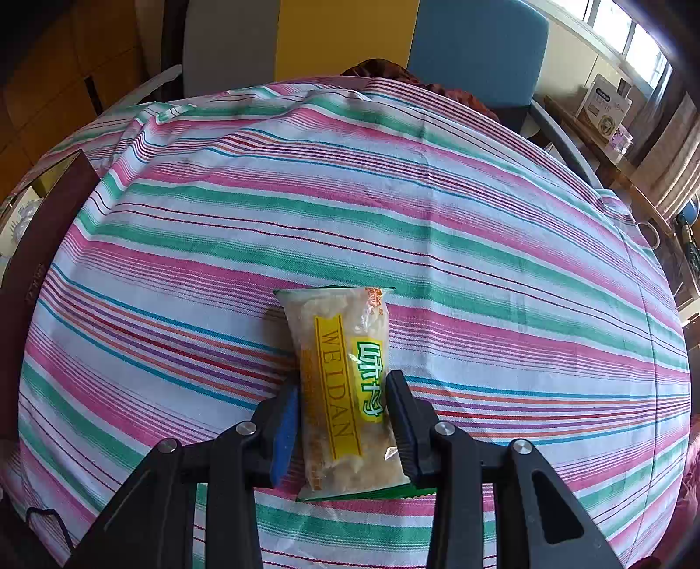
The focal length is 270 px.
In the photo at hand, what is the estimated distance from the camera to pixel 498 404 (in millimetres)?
126

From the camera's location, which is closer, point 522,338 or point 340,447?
point 340,447

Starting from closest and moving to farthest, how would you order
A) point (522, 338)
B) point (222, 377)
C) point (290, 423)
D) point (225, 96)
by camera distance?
point (290, 423)
point (222, 377)
point (522, 338)
point (225, 96)

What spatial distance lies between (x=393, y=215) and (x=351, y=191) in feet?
0.119

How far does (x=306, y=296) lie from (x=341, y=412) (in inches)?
2.11

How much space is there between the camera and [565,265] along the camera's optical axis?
0.177m

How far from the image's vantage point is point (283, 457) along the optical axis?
7.5cm

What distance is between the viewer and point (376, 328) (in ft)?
0.384

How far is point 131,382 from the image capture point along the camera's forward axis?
11.1cm

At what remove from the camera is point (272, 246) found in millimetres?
156

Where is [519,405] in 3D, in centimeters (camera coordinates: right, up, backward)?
(10.3, -5.9, -12.6)

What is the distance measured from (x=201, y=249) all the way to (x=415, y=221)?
0.472ft

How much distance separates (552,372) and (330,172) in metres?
0.216

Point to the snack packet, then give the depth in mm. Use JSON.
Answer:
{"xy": [346, 385], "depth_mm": 103}

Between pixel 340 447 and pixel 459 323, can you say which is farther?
pixel 459 323

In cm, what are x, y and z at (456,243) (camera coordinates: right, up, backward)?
(7.7, 4.3, -17.2)

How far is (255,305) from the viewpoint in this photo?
0.139 meters

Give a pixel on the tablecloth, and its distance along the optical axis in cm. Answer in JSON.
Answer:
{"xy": [394, 210], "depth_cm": 17.7}

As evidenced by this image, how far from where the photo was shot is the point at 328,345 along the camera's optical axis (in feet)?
0.362
